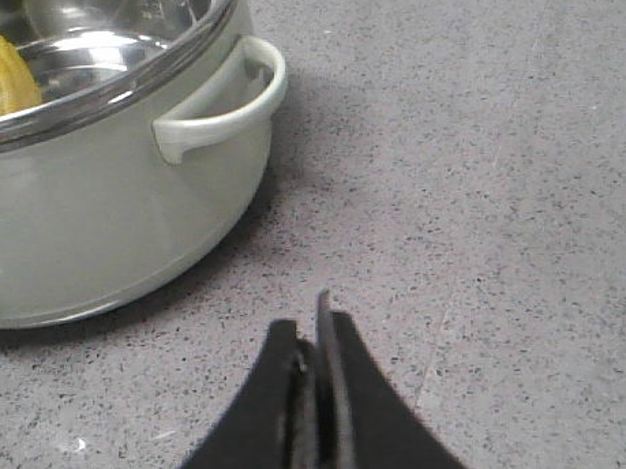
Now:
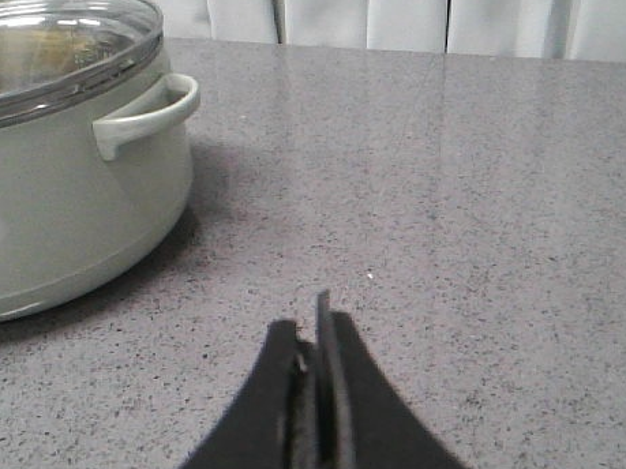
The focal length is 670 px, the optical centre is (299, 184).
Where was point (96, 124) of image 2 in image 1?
[158, 125]
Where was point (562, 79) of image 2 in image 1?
out of view
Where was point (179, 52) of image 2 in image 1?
out of view
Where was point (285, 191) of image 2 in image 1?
[378, 150]
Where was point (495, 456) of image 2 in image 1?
out of view
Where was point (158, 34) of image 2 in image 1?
out of view
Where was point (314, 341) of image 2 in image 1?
on the gripper
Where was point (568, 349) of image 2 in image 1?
out of view
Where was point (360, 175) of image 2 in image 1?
[469, 131]
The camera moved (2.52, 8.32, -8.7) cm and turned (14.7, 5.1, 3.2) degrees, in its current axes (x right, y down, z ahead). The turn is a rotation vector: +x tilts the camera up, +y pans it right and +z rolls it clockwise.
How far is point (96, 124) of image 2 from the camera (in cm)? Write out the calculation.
Same point in image 1: (158, 125)
Lens distortion: small
With the camera's turn undone = (158, 125) rotated by (-14.7, -5.1, -3.2) degrees = (94, 309)
Parallax in y = 309 − 124 = 185 px
Pixels from centre = 309 − 184 = 125 px
Depth = (focal length × move down − pixels from centre × move ahead) / parallax = (670 × 8.32 − 125 × (-8.7)) / 185 = (5574.4 − (-1087.5)) / 185 = 6661.9 / 185 = 36.0 cm
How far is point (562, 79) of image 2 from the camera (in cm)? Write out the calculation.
Same point in image 1: out of view, so can't triangulate
Estimated depth ≈ 68.0 cm
